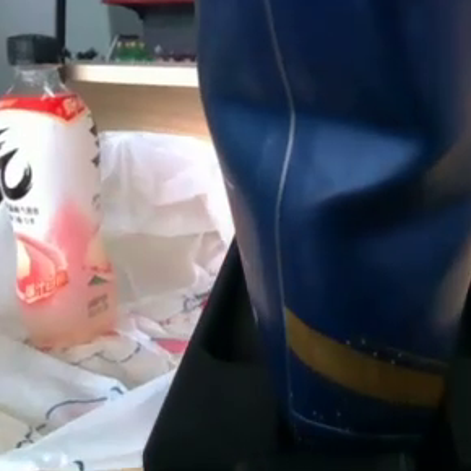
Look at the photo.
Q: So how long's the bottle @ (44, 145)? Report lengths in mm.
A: That's around 214 millimetres.
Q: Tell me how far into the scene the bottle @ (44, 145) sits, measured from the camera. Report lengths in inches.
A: Depth: 13.3 inches.
